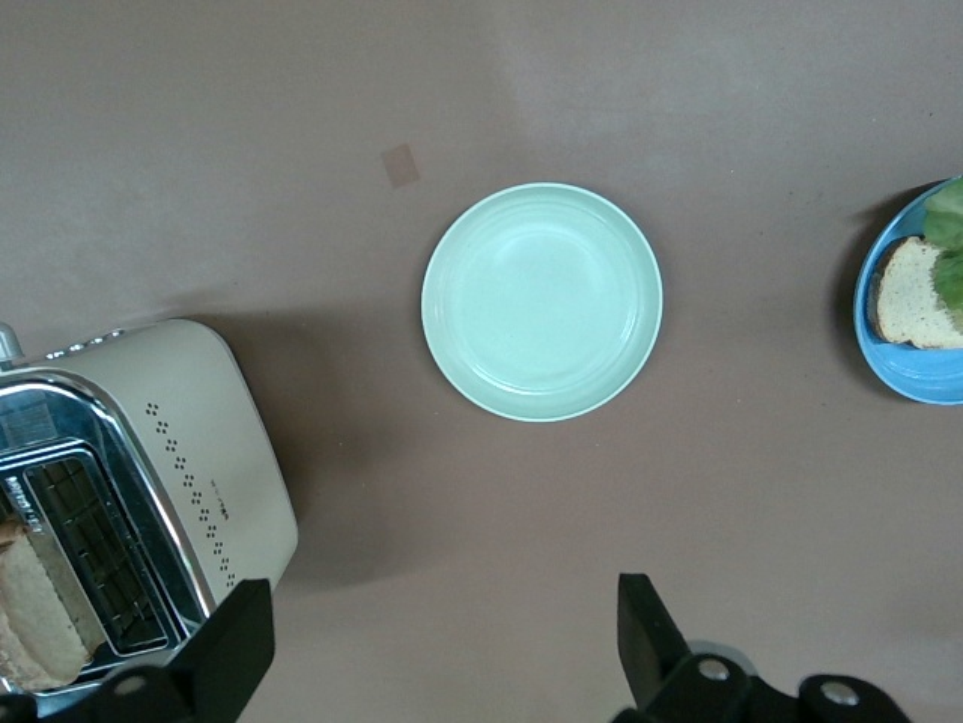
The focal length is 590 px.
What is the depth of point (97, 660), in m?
0.38
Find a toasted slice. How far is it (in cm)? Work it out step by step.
Pixel: (908, 312)
Edge pixels: (871, 309), (935, 292)
Apparent size = √((935 − 871)² + (309 − 292)²) = 66 px
Actual size ≈ 5.5 cm
Distance from the camera = focal length × actual size ÷ apparent size = 590 × 5.5 ÷ 66 = 49.2 cm
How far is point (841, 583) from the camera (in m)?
0.59
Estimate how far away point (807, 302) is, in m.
0.51
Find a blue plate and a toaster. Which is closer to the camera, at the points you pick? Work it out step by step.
Blue plate: pixel (543, 289), depth ≈ 49.7 cm
Toaster: pixel (139, 466), depth ≈ 34.8 cm
Compare the depths: 34.8 < 49.7
Closer: toaster
